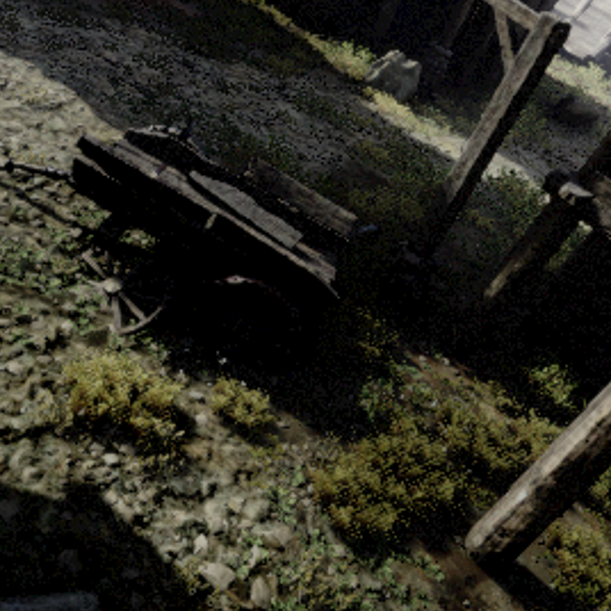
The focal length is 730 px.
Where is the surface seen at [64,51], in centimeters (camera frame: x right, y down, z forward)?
(-431, -460, 1255)

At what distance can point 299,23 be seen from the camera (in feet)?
70.9

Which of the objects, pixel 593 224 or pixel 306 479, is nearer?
pixel 306 479

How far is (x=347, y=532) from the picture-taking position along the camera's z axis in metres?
6.53

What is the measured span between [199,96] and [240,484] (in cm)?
894

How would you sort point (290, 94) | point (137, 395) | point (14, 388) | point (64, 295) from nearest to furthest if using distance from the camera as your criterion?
point (14, 388)
point (137, 395)
point (64, 295)
point (290, 94)

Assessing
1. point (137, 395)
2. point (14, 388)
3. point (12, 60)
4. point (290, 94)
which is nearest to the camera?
point (14, 388)

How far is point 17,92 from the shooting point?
33.8 feet

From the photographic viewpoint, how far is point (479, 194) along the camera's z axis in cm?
1572

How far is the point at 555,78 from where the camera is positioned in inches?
1207

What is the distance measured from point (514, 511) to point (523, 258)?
354cm

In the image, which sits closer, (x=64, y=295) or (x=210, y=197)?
(x=64, y=295)

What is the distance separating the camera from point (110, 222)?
7717mm

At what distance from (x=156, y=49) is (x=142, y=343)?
9.46 meters

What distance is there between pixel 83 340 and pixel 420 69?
15.1m

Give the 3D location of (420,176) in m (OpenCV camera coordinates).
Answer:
(2.24, -2.58, 13.94)

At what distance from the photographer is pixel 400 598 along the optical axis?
6390 millimetres

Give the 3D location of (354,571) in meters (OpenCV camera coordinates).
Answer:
(0.40, 2.12, 6.38)

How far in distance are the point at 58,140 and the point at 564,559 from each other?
7962mm

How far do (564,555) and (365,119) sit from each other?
11.5 meters

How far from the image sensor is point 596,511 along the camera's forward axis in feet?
28.9

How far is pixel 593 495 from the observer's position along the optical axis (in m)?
9.03

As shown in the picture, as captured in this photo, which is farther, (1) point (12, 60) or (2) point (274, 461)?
(1) point (12, 60)
